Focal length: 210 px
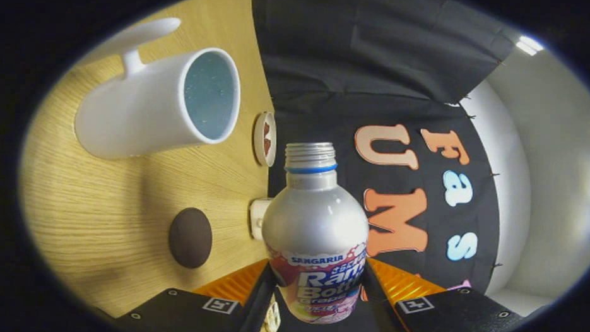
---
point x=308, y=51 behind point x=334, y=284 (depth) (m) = 0.698
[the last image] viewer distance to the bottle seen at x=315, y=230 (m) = 0.096
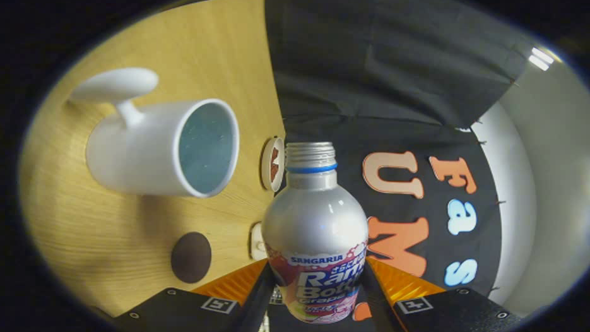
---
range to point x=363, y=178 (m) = 0.941
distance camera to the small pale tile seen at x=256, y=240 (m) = 0.534
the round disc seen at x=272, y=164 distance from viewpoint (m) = 0.675
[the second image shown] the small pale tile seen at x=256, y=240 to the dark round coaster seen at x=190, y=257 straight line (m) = 0.296
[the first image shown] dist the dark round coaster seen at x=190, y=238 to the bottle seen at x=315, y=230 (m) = 0.238
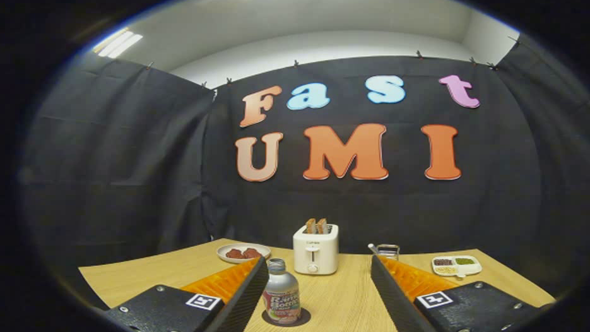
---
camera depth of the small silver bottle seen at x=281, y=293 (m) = 0.285
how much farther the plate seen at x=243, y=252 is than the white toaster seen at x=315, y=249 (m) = 0.240
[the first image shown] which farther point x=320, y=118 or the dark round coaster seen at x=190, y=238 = point x=320, y=118
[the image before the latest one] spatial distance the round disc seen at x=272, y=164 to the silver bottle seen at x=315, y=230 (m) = 0.587
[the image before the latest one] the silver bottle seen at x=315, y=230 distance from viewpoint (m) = 0.095
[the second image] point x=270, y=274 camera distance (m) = 0.122
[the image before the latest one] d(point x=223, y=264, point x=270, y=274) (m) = 0.323
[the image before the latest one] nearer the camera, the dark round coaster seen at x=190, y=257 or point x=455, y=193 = dark round coaster seen at x=190, y=257
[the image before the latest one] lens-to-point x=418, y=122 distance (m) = 1.037
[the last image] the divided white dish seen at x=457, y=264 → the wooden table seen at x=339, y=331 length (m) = 0.503
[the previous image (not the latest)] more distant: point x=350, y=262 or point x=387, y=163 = point x=387, y=163
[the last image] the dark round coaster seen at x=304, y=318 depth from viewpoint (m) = 0.327
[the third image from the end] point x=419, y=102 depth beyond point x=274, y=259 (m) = 0.910
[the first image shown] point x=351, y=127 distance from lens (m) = 1.001
